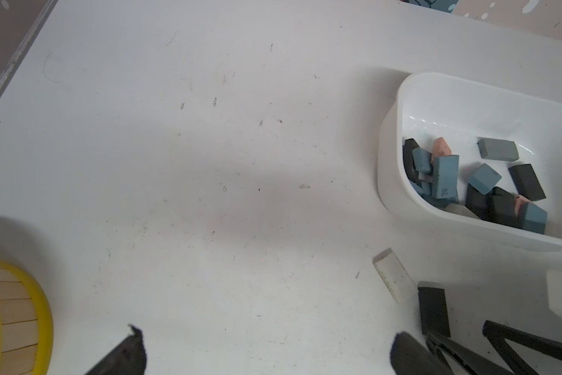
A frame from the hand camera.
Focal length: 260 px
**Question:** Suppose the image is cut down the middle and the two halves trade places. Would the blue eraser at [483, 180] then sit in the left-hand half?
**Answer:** yes

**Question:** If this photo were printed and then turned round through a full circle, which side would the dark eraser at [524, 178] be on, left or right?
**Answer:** right

